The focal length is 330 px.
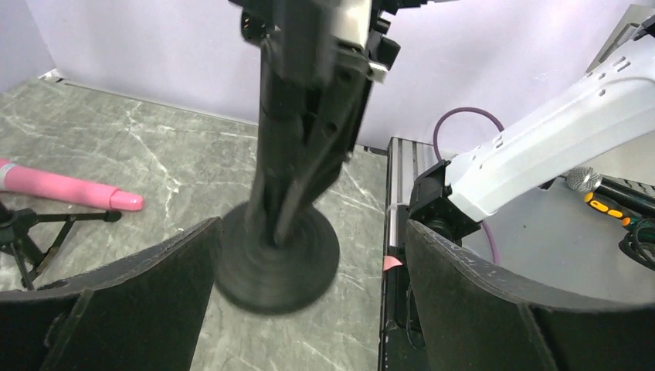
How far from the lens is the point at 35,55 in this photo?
0.637 meters

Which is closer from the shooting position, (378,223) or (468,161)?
(468,161)

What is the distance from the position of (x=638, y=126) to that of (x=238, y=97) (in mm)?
602

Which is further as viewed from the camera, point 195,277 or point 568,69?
point 568,69

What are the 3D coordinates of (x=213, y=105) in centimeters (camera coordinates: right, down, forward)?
(-23.4, -17.0, 68.8)

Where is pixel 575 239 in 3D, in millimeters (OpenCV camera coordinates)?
(418, 87, 556)

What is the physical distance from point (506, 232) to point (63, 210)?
2.146ft

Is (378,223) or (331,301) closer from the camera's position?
(331,301)

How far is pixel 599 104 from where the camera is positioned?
25.7 centimetres

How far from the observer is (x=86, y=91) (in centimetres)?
63.1

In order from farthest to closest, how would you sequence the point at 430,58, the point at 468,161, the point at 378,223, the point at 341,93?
the point at 430,58 > the point at 378,223 > the point at 468,161 > the point at 341,93

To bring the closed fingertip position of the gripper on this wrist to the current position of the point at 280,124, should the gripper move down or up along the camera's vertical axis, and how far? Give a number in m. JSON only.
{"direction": "up", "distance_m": 0.057}

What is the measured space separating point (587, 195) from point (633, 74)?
47.4 cm

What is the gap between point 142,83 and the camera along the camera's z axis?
0.678 metres

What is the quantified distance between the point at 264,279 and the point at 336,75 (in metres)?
0.157

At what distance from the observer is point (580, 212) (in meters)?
0.604

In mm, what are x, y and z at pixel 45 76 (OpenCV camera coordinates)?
(-564, -223, 660)

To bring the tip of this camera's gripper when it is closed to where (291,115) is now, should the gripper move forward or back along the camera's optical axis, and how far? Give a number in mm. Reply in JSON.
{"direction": "forward", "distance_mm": 61}

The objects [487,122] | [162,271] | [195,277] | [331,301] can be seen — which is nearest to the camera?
[162,271]

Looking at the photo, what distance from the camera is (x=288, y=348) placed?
1.197 feet

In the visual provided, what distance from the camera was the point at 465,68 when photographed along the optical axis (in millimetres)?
564

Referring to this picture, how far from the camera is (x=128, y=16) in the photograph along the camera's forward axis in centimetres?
58.7

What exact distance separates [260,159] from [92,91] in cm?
61.2

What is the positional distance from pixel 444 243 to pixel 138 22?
68.6cm

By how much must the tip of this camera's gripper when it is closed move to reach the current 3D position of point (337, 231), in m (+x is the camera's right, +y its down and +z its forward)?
(0.021, 0.047, 0.340)

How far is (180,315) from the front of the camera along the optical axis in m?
0.107

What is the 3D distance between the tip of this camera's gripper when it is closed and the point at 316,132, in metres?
0.081
